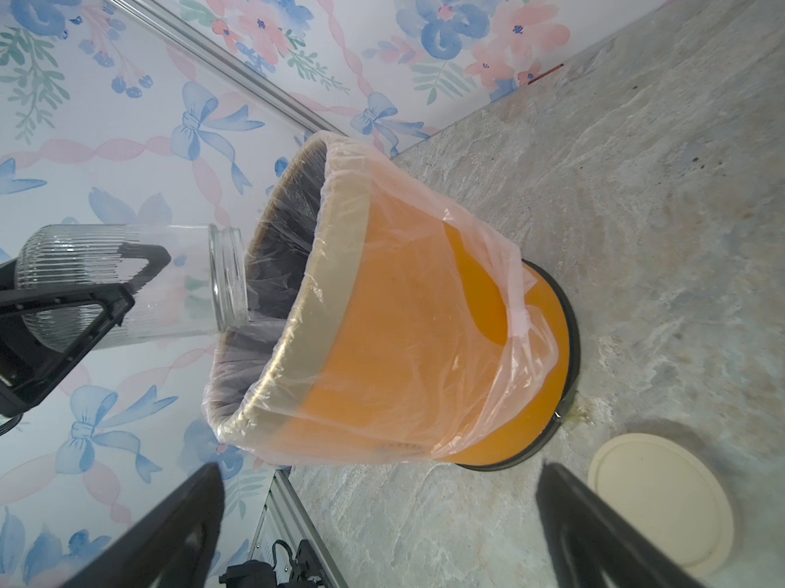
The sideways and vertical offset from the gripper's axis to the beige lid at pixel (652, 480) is 18.8 centimetres right and 12.9 centimetres down.
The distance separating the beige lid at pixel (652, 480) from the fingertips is 24.7 centimetres.
